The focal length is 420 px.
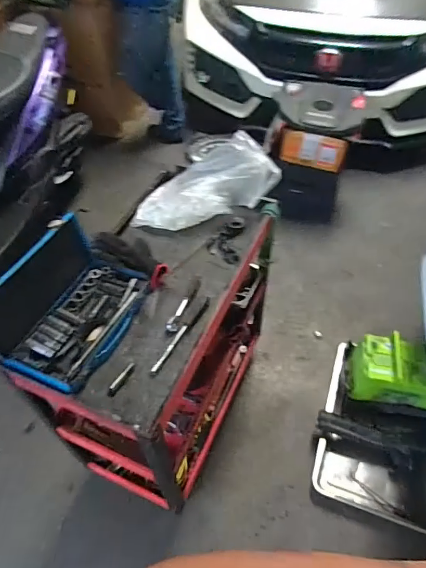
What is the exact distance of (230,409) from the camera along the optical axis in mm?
1466

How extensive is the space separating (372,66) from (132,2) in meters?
1.250

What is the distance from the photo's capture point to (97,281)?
0.939 meters

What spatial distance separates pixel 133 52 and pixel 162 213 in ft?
5.440

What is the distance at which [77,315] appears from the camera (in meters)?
0.884

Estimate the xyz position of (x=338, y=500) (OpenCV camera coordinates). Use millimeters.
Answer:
(391, 675, 1281)

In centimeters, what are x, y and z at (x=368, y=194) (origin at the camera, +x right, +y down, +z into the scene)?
(80.8, -46.5, 217.4)

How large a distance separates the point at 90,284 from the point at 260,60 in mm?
2036

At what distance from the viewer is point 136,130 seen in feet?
8.505

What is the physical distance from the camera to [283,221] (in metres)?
2.106

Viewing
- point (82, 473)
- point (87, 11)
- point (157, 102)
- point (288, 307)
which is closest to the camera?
point (82, 473)

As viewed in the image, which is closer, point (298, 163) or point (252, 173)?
point (252, 173)

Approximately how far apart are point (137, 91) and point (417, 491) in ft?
7.774

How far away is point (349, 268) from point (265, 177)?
0.910 m

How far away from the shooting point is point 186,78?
254.5cm

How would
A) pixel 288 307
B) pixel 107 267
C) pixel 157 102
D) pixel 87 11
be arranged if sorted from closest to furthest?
1. pixel 107 267
2. pixel 288 307
3. pixel 87 11
4. pixel 157 102

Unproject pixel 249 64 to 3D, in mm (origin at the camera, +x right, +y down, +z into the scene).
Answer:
(196, -1161, 2229)

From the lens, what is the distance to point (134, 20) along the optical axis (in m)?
2.191

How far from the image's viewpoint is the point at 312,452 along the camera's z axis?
1.379 meters

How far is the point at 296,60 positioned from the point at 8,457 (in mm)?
2350

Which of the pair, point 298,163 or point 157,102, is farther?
point 157,102

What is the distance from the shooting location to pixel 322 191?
2.092 m
